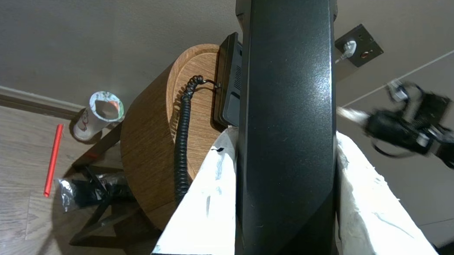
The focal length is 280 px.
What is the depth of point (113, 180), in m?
0.921
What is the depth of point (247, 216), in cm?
8.9
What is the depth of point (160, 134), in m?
0.427
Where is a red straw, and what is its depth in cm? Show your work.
Position in the image: (52, 159)
Endpoints: (46, 197), (60, 123)
Size in the image = √((60 − 46)² + (197 − 123)²) = 75 px
Real size ≈ 23.3 cm
Depth = focal length × real size / size in the image = 280 × 23.3 / 75 = 87.0 cm
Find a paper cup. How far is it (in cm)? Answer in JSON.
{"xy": [98, 116], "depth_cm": 79.9}
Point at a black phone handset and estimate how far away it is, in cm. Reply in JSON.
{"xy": [287, 100], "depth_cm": 9.5}
